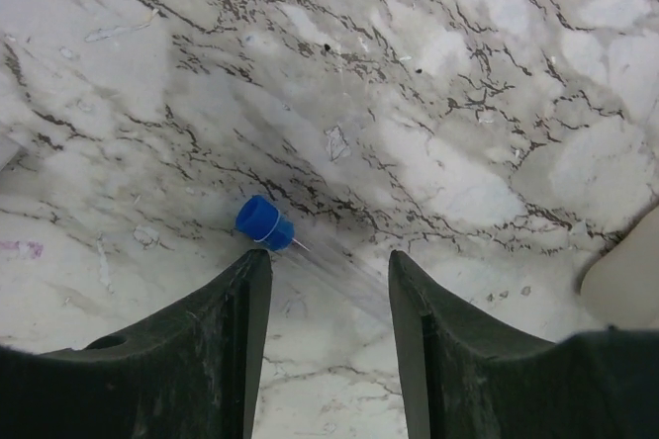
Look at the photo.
how far left or right do the fingers have to go to be in line with the blue cap
[inches] Tell me briefly. -> It's 0.8 inches left.
How far does the blue cap lie from the point of view of this shot? [inches] Tell me briefly. -> The blue cap sits about 5.5 inches away.
